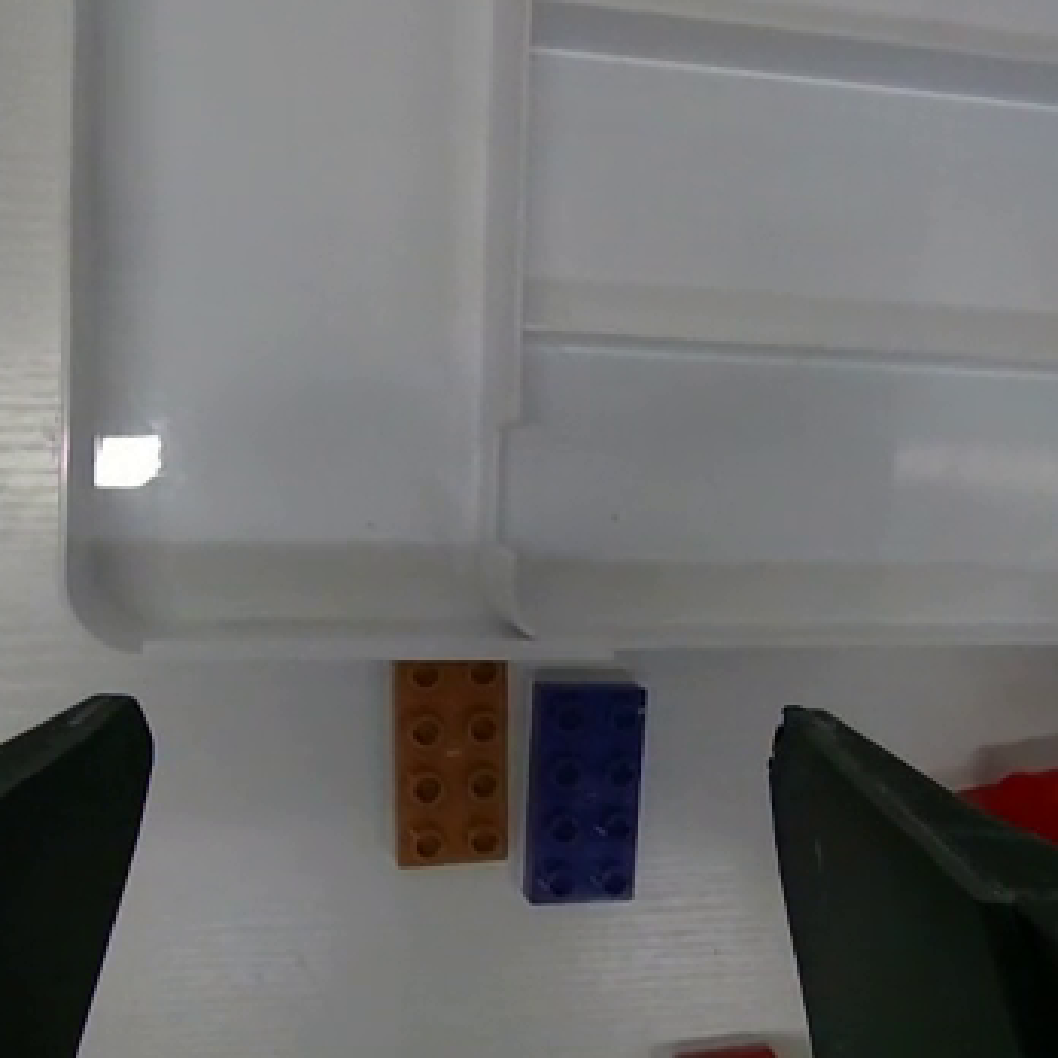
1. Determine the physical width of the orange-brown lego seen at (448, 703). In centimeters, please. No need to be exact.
3 centimeters
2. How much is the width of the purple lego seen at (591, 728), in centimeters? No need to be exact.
3 centimeters
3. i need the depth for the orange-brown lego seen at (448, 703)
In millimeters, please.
332 millimeters
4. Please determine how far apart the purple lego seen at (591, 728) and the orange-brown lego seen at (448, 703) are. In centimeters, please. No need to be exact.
4 centimeters
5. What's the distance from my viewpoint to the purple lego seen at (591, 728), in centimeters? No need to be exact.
34 centimeters
